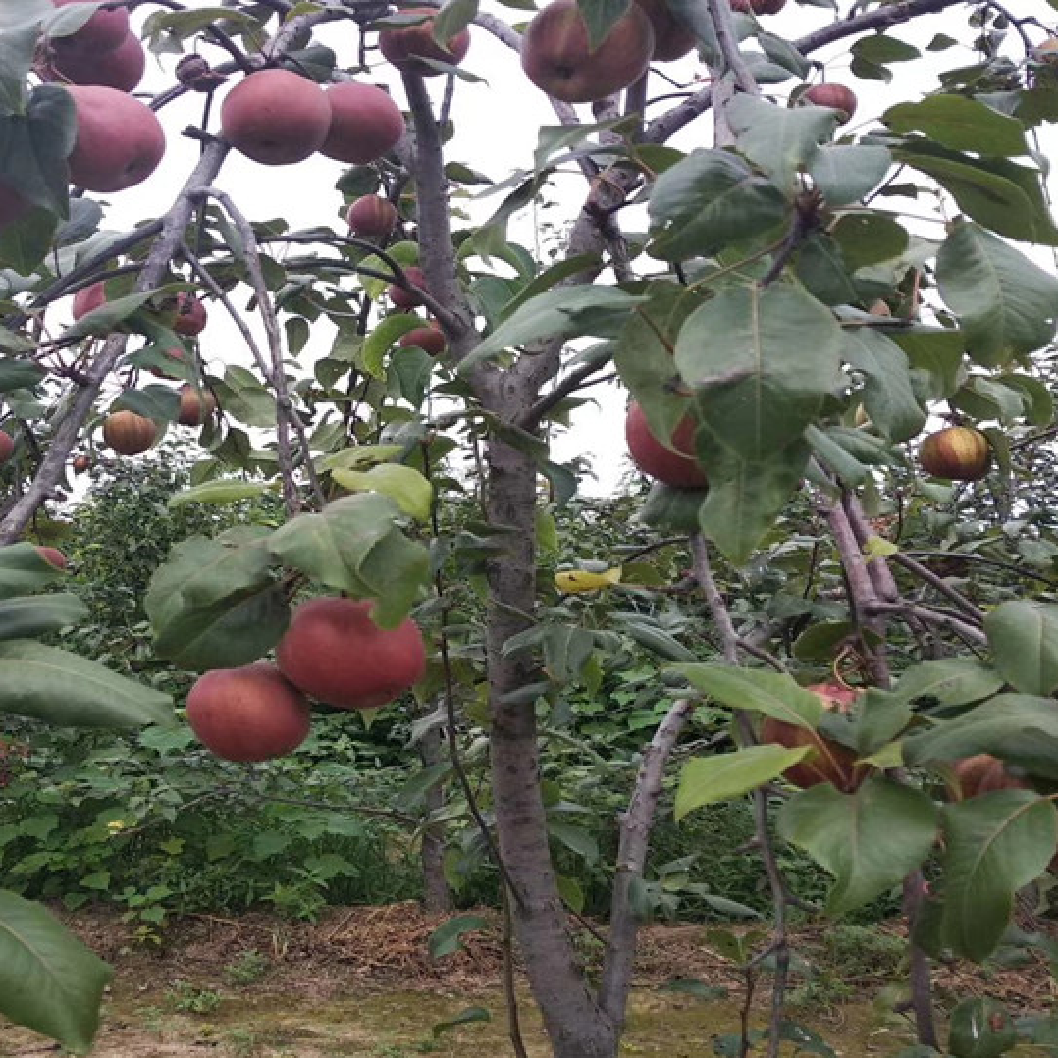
In reality, the ripe red pear at (x=350, y=654) is 0.08m wide.
Seen from the camera, the ripe red pear at (x=350, y=654) lies at a depth of 1.04m.
The camera sees the tree trunk at (x=527, y=805) at a depth of 1.44m.
